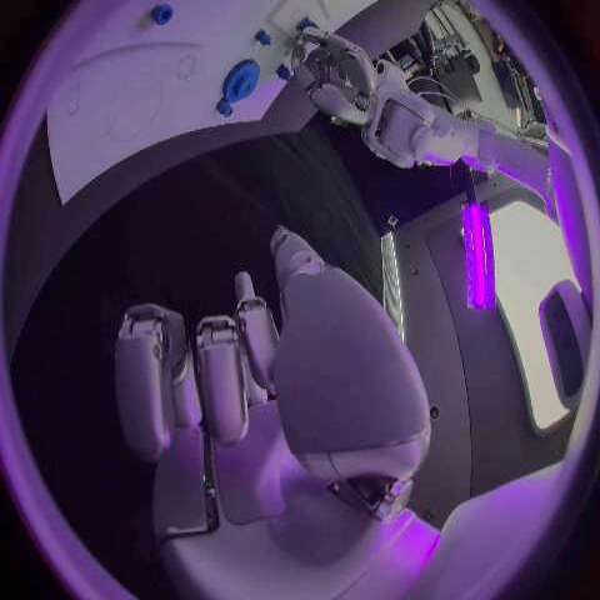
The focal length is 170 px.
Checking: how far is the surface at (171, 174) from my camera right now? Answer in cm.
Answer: 20.7
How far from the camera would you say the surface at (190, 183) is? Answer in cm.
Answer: 23.5
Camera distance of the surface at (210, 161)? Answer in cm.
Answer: 27.0
